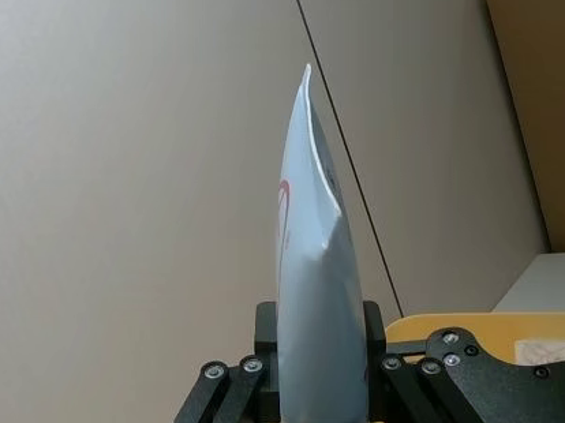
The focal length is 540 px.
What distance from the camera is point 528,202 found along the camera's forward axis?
3.144 feet

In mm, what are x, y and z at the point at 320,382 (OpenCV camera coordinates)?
(10, 45, 141)

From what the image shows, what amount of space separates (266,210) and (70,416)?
25.0 cm

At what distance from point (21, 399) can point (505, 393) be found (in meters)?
0.322

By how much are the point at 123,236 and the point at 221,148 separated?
129 millimetres

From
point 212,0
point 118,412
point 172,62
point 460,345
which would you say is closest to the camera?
point 460,345

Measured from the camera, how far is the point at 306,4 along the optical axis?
0.602 meters

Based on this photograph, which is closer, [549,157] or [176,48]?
[176,48]

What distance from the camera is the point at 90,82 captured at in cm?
42.3

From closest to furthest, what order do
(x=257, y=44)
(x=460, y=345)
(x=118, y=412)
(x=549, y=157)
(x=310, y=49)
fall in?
(x=460, y=345) → (x=118, y=412) → (x=257, y=44) → (x=310, y=49) → (x=549, y=157)

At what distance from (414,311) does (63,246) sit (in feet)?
1.474

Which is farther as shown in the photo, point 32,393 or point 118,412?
point 118,412

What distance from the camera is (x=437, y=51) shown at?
2.584 ft

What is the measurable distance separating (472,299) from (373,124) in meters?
0.320

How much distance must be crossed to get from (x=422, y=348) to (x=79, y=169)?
0.994 ft

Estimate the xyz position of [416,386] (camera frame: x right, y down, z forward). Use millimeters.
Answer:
(38, 49, 148)

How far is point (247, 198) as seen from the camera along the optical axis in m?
0.519

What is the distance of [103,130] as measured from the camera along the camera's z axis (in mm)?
426

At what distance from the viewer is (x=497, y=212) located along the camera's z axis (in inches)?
34.27

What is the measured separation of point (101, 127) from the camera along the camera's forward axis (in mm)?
425

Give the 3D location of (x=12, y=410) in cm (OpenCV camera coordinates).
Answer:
(-18.1, 13.4, 36.2)

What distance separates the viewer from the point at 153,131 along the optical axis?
456mm

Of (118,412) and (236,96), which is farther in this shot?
(236,96)
